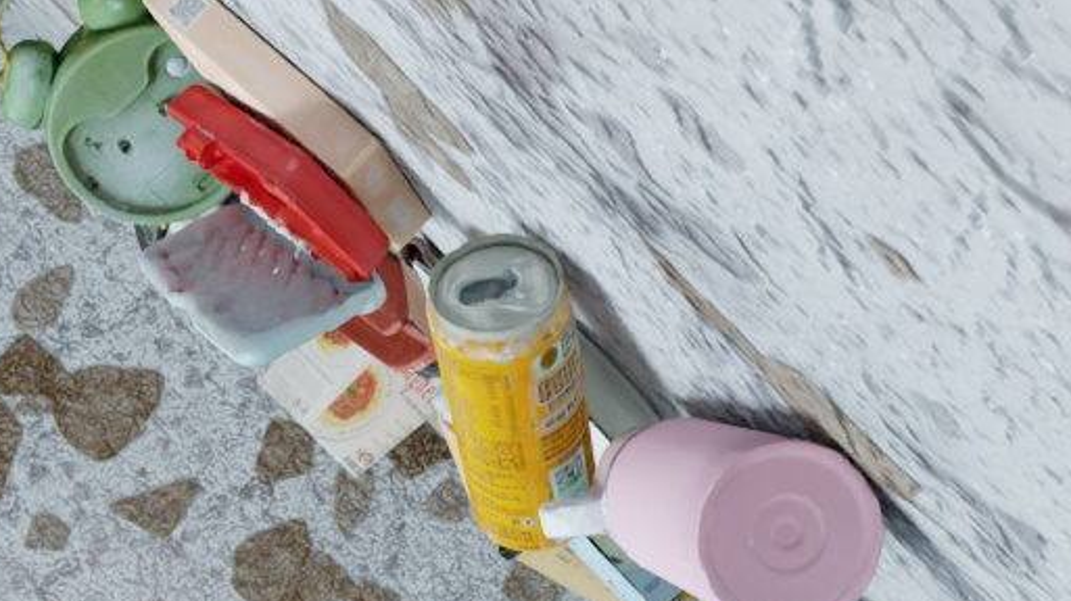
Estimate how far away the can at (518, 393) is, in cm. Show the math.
Opposite edges: (486, 235), (544, 548)
Real size ≈ 13.4 cm
Apparent size = √((544 - 486)² + (548 - 235)²) = 318 px
Focal length ≈ 1920 px
Distance = focal length · real size / apparent size = 1920 · 13.4 / 318 = 80.9 cm
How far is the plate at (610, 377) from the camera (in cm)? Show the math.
Opposite edges: (413, 270), (657, 420)
Real size ≈ 13.8 cm
Apparent size = √((657 - 413)² + (420 - 270)²) = 286 px
Distance = focal length · real size / apparent size = 1920 · 13.8 / 286 = 92.6 cm
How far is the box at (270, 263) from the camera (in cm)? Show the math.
Opposite edges: (167, 104), (374, 311)
Real size ≈ 14.6 cm
Apparent size = √((374 - 167)² + (311 - 104)²) = 293 px
Distance = focal length · real size / apparent size = 1920 · 14.6 / 293 = 95.7 cm
